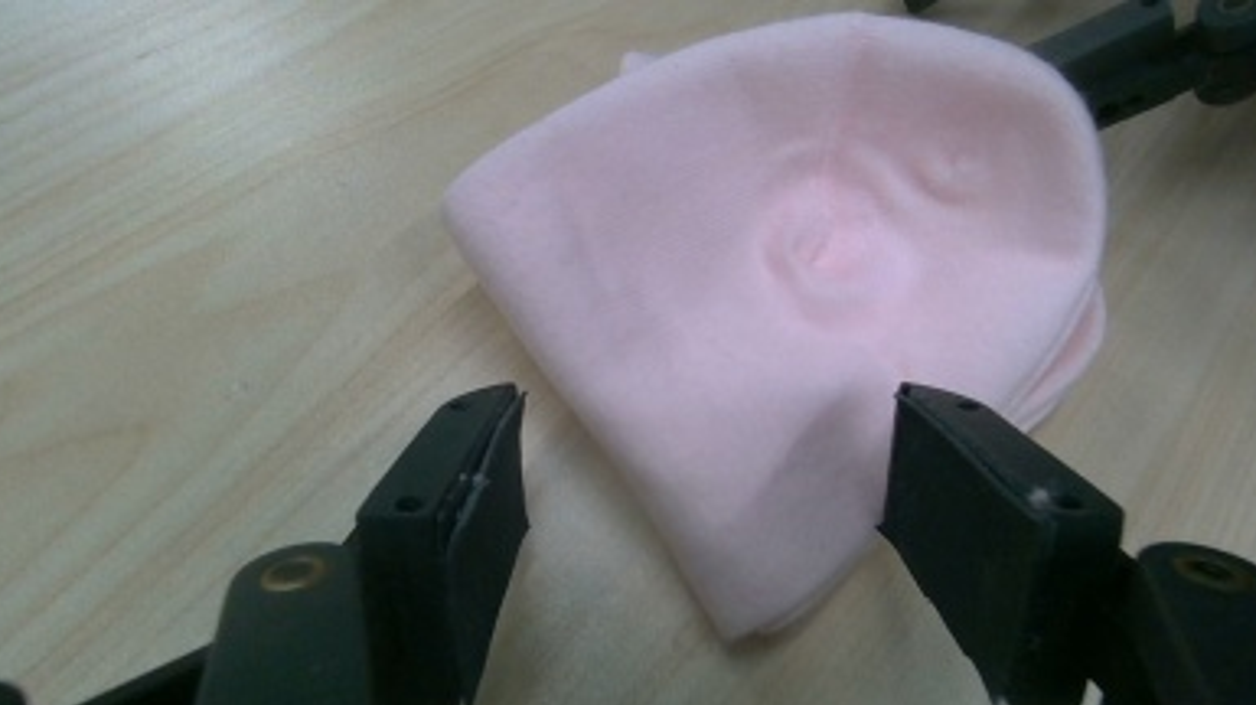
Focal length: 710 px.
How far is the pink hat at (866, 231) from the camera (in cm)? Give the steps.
True size ≈ 9.5 cm
Edges: (584, 423), (1073, 91)
Size in pixels = √((1073 − 584)² + (423 − 91)²) = 591 px
Distance from the camera = focal length × true size / size in pixels = 710 × 9.5 / 591 = 11.4 cm
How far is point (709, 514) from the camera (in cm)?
10.2
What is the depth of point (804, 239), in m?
0.122
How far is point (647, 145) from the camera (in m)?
0.114
